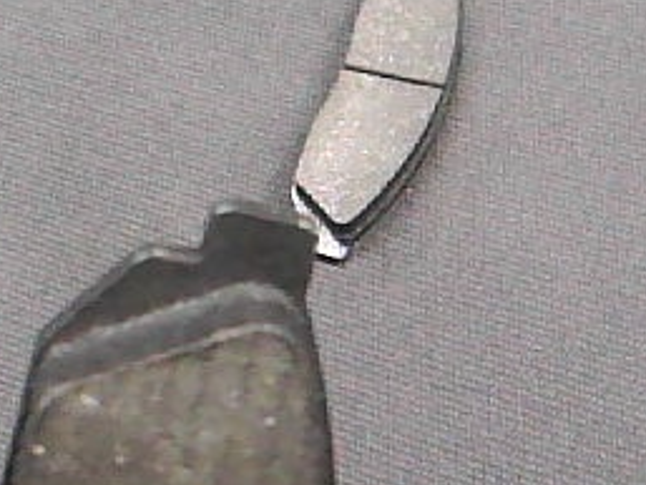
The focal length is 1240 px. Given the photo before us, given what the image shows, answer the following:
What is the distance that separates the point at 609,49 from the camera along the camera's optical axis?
0.419 m

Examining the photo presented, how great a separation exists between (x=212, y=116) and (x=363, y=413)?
0.113 m

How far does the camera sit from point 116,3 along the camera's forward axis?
43.4 centimetres

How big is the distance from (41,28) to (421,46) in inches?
5.21

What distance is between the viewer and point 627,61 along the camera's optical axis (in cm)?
41.6

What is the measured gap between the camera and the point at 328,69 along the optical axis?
0.420 m

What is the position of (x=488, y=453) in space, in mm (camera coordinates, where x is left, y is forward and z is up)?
(-48, 368, -61)

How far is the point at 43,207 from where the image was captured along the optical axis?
15.90 inches

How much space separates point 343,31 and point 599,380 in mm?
142

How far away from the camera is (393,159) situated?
39.1 cm

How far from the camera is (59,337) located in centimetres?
11.7

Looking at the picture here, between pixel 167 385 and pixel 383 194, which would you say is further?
pixel 383 194

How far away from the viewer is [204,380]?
0.115m

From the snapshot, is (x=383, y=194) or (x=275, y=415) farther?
(x=383, y=194)

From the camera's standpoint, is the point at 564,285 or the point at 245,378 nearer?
the point at 245,378

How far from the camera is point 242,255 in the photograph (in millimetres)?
122

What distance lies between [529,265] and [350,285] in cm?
5.4

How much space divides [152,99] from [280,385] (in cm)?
31.3

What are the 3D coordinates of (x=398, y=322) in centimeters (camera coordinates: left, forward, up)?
(-2.3, 38.4, -2.5)

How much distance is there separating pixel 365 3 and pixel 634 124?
93mm

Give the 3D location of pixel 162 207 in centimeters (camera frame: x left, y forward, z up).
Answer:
(5.2, 40.2, 1.2)
